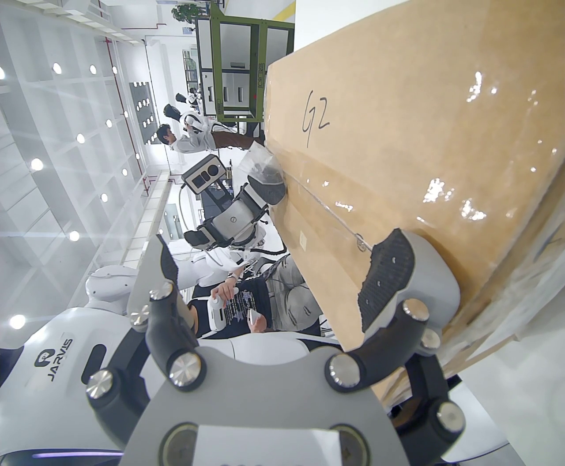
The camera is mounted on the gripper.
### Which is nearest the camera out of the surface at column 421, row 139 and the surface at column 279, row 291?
The surface at column 421, row 139.

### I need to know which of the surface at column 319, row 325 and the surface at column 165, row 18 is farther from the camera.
The surface at column 165, row 18.

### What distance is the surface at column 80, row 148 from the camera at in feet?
14.2 feet.

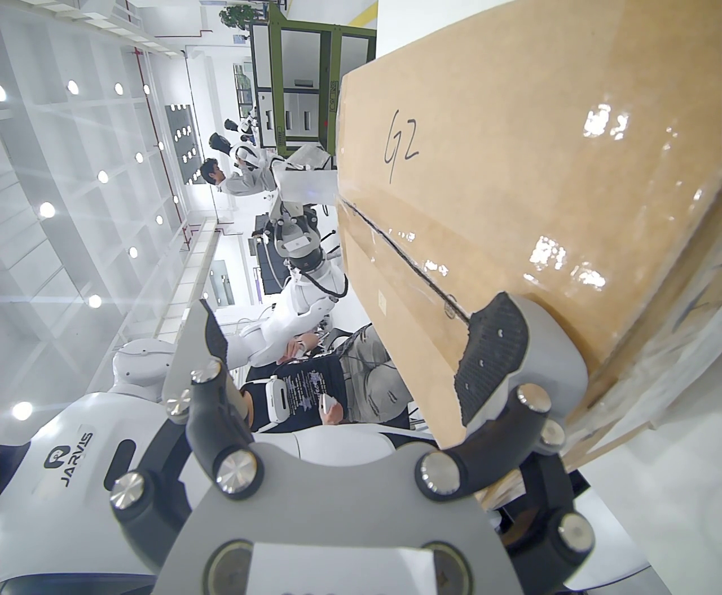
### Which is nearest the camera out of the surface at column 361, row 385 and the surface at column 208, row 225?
The surface at column 361, row 385.

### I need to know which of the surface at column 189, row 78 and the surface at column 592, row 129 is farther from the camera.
The surface at column 189, row 78.

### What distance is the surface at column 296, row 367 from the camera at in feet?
3.6 feet.

